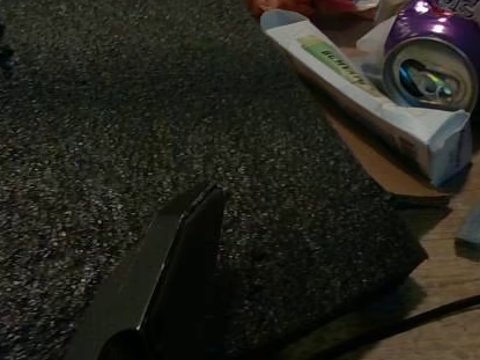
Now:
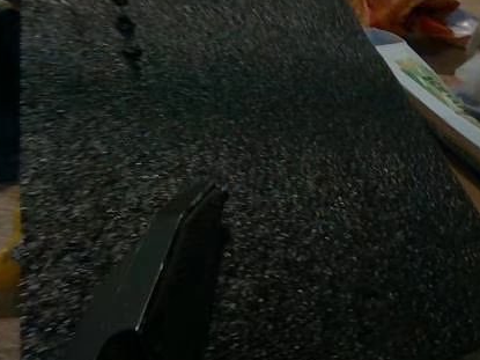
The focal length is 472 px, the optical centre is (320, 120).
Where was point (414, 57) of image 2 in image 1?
[316, 33]
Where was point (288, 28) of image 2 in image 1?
[174, 20]
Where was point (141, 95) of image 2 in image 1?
[13, 97]
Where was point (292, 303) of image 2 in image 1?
hidden
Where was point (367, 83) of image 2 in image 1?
[258, 63]
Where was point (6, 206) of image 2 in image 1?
out of view
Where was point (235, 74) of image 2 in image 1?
[117, 67]
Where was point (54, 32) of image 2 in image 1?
out of view
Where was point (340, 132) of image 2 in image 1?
[228, 112]
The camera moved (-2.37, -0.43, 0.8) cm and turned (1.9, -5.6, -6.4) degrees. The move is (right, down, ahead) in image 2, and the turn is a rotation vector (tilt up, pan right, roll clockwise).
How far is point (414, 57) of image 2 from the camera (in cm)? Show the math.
Same point in image 1: (316, 33)
Lens distortion: small
Without the rotation = (316, 33) rotated by (-1.9, 5.6, 6.4) degrees = (371, 51)
Parallax in x = 371 - 414 = -43 px
Pixels from centre = 371 - 320 = 51 px
Depth = (focal length × move right - pixels from centre × move ahead) / parallax = (472 × (-2.37) - 51 × 0.8) / (-43) = (-1118.64 - 40.8) / (-43) = -1159.44 / (-43) = 27.0 cm
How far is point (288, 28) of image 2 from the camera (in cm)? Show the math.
Same point in image 1: (174, 20)
Lens distortion: small
Without the rotation = (174, 20) rotated by (-1.9, 5.6, 6.4) degrees = (235, 26)
Parallax in x = 235 - 288 = -53 px
Pixels from centre = 235 - 320 = -85 px
Depth = (focal length × move right - pixels from centre × move ahead) / parallax = (472 × (-2.37) - (-85) × 0.8) / (-53) = (-1118.64 - (-68)) / (-53) = -1050.64 / (-53) = 19.8 cm
